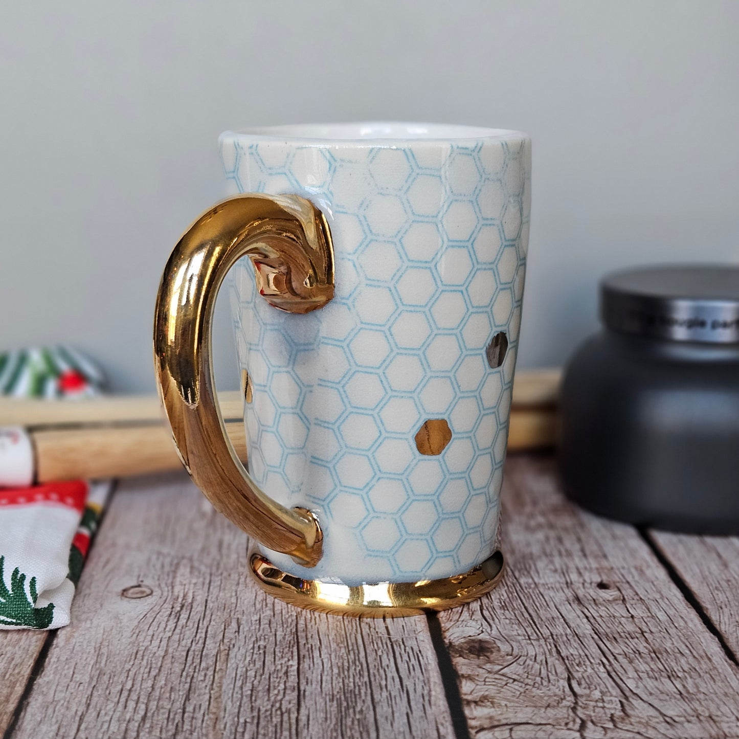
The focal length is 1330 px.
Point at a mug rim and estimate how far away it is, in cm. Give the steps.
Pixel: (371, 134)
Edge pixels: (220, 136), (524, 134)
Apparent size = sqrt((524 - 220)^2 + (136 - 134)^2) = 304 px
Physical size: about 9.1 cm
Distance = focal length * physical size / apparent size = 1330 * 9.1 / 304 = 39.8 cm
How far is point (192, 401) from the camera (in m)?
0.332
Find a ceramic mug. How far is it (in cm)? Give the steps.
Pixel: (358, 355)
Edge pixels: (354, 610), (361, 126)
Apparent size = sqrt((361 - 354)^2 + (610 - 126)^2) = 484 px
Physical size: about 13.0 cm
Distance = focal length * physical size / apparent size = 1330 * 13.0 / 484 = 35.7 cm
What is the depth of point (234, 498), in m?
0.345
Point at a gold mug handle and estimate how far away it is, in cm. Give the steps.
Pixel: (189, 362)
Edge pixels: (230, 519), (242, 197)
Apparent size = sqrt((242 - 230)^2 + (519 - 197)^2) = 322 px
Physical size: about 8.1 cm
Distance = focal length * physical size / apparent size = 1330 * 8.1 / 322 = 33.5 cm
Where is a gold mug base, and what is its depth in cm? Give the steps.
Pixel: (380, 591)
Edge pixels: (262, 589), (499, 580)
Apparent size = sqrt((499 - 262)^2 + (589 - 580)^2) = 237 px
Physical size: about 6.6 cm
Distance = focal length * physical size / apparent size = 1330 * 6.6 / 237 = 37.0 cm
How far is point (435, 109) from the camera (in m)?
0.499
